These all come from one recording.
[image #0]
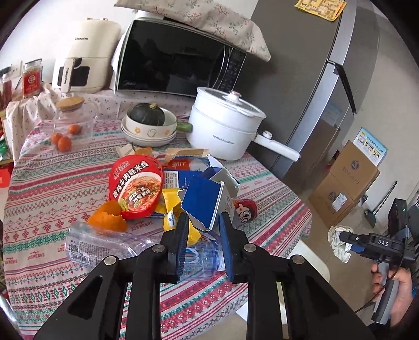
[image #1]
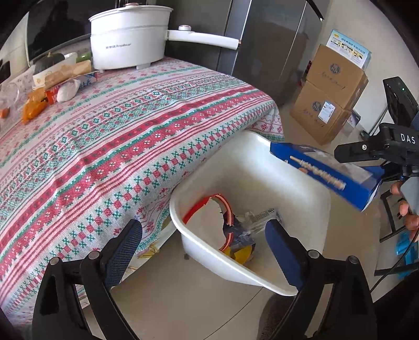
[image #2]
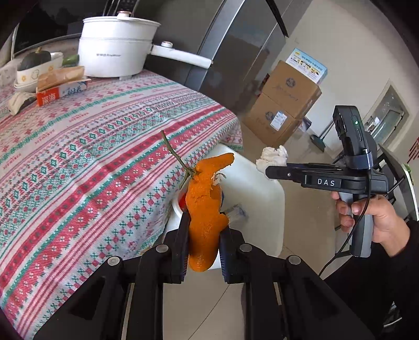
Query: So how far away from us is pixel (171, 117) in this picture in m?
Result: 0.290 metres
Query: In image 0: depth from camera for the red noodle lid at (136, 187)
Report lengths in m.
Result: 0.247 metres
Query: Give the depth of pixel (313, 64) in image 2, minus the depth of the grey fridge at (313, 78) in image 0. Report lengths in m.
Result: 0.251 metres
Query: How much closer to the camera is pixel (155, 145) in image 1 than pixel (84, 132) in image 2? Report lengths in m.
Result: 0.025 metres
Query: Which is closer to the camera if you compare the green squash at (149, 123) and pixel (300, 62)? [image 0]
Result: the green squash at (149, 123)
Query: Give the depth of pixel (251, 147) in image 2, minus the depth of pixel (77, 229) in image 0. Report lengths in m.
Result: 0.855 metres
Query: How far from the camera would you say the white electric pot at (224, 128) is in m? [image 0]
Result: 0.425 metres
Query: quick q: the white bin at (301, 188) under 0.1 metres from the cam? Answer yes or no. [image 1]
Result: no
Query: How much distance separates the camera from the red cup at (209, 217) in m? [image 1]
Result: 0.279 metres
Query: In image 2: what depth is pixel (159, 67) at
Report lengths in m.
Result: 0.574 metres
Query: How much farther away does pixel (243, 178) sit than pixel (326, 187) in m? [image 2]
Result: 0.277 metres
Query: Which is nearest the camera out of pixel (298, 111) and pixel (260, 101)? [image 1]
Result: pixel (260, 101)
